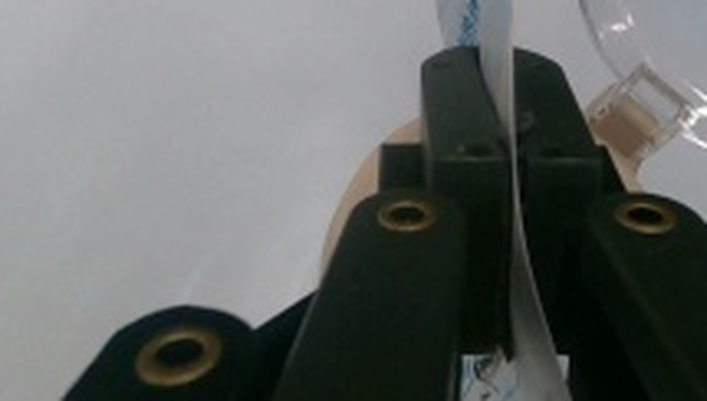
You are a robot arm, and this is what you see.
<question>Estimate the distance from the camera to the spot at [550, 80].
Options: 25 mm | 111 mm | 53 mm | 232 mm</question>
<answer>111 mm</answer>
<question>In this image, which is closer: the spot at [41, 313] or the spot at [609, 110]?
Options: the spot at [609, 110] | the spot at [41, 313]</question>
<answer>the spot at [609, 110]</answer>
<question>What's the distance to the spot at [41, 106] from the camera position?
Options: 249 mm | 544 mm | 52 mm | 114 mm</question>
<answer>249 mm</answer>
